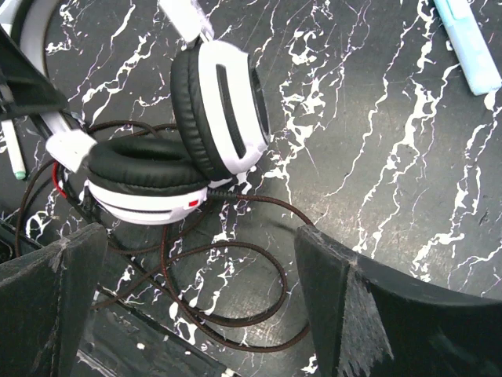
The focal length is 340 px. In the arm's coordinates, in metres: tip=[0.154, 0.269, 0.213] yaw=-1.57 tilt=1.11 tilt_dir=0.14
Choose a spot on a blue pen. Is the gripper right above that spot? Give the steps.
Blue pen: at (478, 64)
Spot straight below the gripper: (259, 252)
Gap right in the image ≈ 0.211 m
Gap up in the image ≈ 0.166 m
Image right, in the arm's axes = (cos(yaw), sin(yaw)) = (cos(-1.57), sin(-1.57)) = (0.001, -1.000)
Image up, in the arm's axes = (-sin(yaw), cos(yaw)) = (1.000, 0.001)
Move = gap right · image right + gap up · image up = 0.211 · (0.001, -1.000) + 0.166 · (1.000, 0.001) = (0.166, -0.211) m
Target = tip + move = (0.154, 0.269) + (0.166, -0.211) = (0.320, 0.058) m
Length of the move = √(0.166² + (-0.211)²) = 0.268 m
Lined up (within 0.02 m)? 0.268 ≥ 0.02, so no
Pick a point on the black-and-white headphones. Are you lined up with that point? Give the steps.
Black-and-white headphones: at (150, 174)
Spot straight below the gripper: (259, 252)
Gap right in the image ≈ -0.051 m
Gap up in the image ≈ 0.046 m
Image right, in the arm's axes = (cos(yaw), sin(yaw)) = (cos(-1.57), sin(-1.57)) = (0.001, -1.000)
Image up, in the arm's axes = (-sin(yaw), cos(yaw)) = (1.000, 0.001)
Move = gap right · image right + gap up · image up = -0.051 · (0.001, -1.000) + 0.046 · (1.000, 0.001) = (0.046, 0.051) m
Target = tip + move = (0.154, 0.269) + (0.046, 0.051) = (0.200, 0.320) m
Length of the move = √(0.046² + 0.051²) = 0.069 m
Lined up (within 0.02 m)? 0.069 ≥ 0.02, so no
